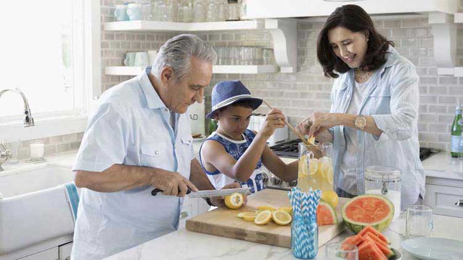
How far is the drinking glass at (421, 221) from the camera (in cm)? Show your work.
Edges: (419, 204), (419, 237)
True size: about 11.3 cm
Size in the image = 237 - 204 = 33 px
Focal length: about 600 px
Distance = focal length * true size / size in the image = 600 * 11.3 / 33 = 205.5 cm
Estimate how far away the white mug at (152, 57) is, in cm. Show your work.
Edges: (152, 50), (152, 64)
True size: about 11.4 cm
Size in the image = 64 - 50 = 14 px
Distance = focal length * true size / size in the image = 600 * 11.4 / 14 = 488.6 cm
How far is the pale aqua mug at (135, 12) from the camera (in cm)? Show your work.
Edges: (134, 3), (134, 20)
True size: about 13.1 cm
Size in the image = 20 - 3 = 17 px
Distance = focal length * true size / size in the image = 600 * 13.1 / 17 = 462.4 cm
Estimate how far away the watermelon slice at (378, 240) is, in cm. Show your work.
Edges: (365, 233), (389, 246)
True size: about 8.6 cm
Size in the image = sqrt((389 - 365)^2 + (246 - 233)^2) = 27 px
Distance = focal length * true size / size in the image = 600 * 8.6 / 27 = 191.1 cm
